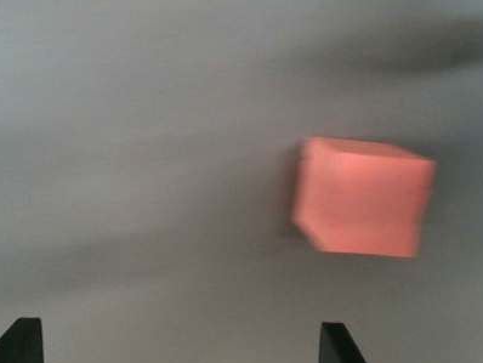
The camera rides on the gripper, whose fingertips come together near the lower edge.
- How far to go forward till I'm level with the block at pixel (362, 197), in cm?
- 12 centimetres.
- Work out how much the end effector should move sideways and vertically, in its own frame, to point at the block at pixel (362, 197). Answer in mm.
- Right: 100 millimetres; up: 36 millimetres.
